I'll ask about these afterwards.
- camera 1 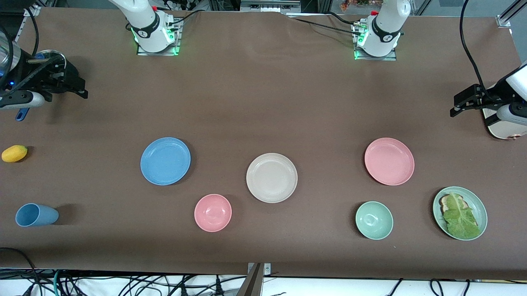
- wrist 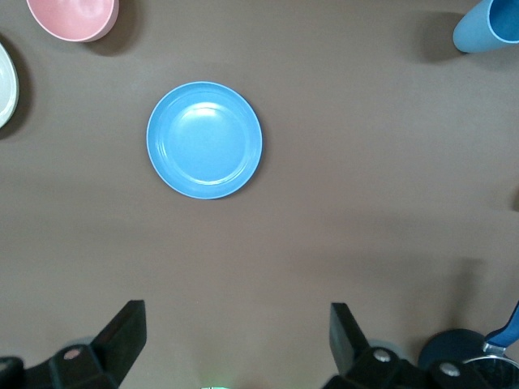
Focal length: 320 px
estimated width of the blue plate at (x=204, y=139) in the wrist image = 20 cm
